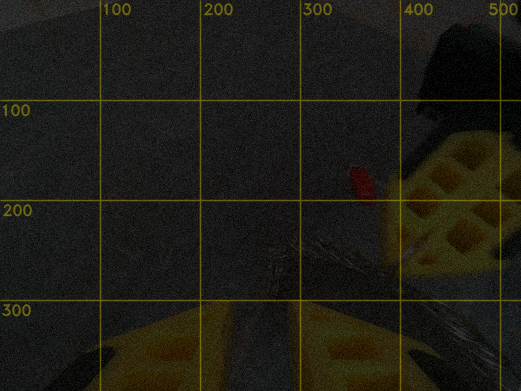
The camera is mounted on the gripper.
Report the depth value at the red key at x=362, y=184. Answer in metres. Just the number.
0.339
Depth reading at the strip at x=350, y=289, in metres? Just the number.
0.139
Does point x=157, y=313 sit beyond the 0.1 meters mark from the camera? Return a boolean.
true
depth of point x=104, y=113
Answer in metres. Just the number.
0.368
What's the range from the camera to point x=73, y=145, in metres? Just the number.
0.332
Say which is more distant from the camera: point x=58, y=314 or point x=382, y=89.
point x=382, y=89
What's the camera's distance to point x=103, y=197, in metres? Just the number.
0.297
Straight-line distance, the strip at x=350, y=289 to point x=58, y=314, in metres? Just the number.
0.213
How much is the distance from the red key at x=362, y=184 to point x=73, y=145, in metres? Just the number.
0.306
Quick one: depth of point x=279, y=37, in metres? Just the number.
0.528
